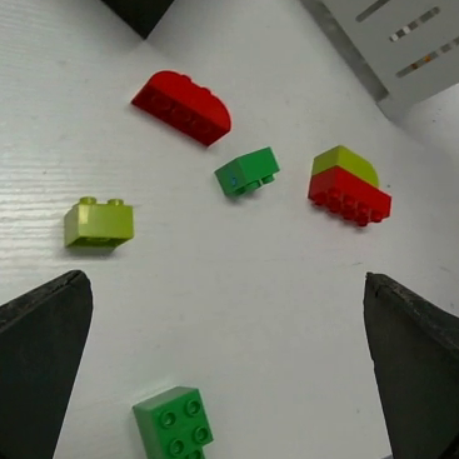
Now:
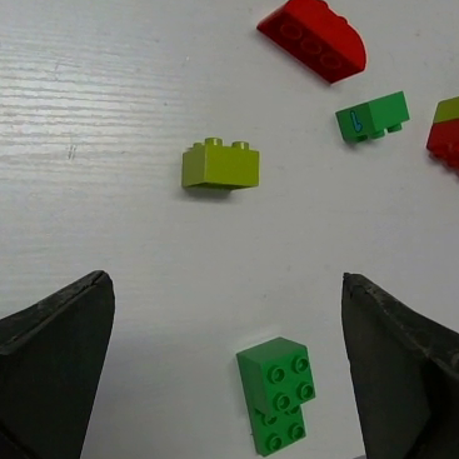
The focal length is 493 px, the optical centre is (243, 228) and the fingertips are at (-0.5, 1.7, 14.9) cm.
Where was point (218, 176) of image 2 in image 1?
[92, 231]
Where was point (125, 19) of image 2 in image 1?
[2, 101]
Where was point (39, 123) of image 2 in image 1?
out of view
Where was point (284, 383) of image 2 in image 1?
[176, 427]
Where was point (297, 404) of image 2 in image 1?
[194, 449]
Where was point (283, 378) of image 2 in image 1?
[175, 422]
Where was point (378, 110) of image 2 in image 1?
[247, 164]
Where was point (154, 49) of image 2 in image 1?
[31, 125]
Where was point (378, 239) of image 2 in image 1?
[269, 284]
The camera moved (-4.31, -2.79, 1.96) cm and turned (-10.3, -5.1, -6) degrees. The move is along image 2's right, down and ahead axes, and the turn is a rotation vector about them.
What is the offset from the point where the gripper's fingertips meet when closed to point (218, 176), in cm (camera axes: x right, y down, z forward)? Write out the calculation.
Same point in image 1: (92, 231)
Lens distortion: small
With the camera's turn undone = (92, 231) rotated by (10.3, 5.1, 6) degrees = (142, 129)
Parallax in x = 142 - 218 = -76 px
Pixels from centre = 142 - 243 = -101 px
Depth = (focal length * move right - pixels from centre * move ahead) / parallax = (493 * (-4.31) - (-101) * 1.96) / (-76) = (-2124.83 - (-197.96)) / (-76) = -1926.87 / (-76) = 25.4 cm
Right of the camera = (x - centre x) * depth / focal length = (218 - 243) * 25.4 / 493 = -1.3 cm
Down from the camera = (y - centre y) * depth / focal length = (176 - 228) * 25.4 / 493 = -2.7 cm
Offset = (right, down, depth) - fingertips = (-1.3, -2.7, 25.4) - (-0.5, 1.7, 14.9) = (-0.8, -4.4, 10.5) cm
Would closing now pinch that exact spot? no
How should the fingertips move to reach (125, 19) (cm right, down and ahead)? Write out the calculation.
Same point in image 1: (2, 101)
Lens distortion: small
With the camera's turn undone = (2, 101) rotated by (10.3, 5.1, 6) degrees = (59, -16)
Parallax in x = 59 - 125 = -66 px
Pixels from centre = 59 - 243 = -184 px
Depth = (focal length * move right - pixels from centre * move ahead) / parallax = (493 * (-4.31) - (-184) * 1.96) / (-66) = (-2124.83 - (-360.64)) / (-66) = -1764.19 / (-66) = 26.7 cm
Right of the camera = (x - centre x) * depth / focal length = (125 - 243) * 26.7 / 493 = -6.4 cm
Down from the camera = (y - centre y) * depth / focal length = (19 - 228) * 26.7 / 493 = -11.3 cm
Offset = (right, down, depth) - fingertips = (-6.4, -11.3, 26.7) - (-0.5, 1.7, 14.9) = (-5.9, -13.0, 11.8) cm
Would closing now pinch that exact spot? no
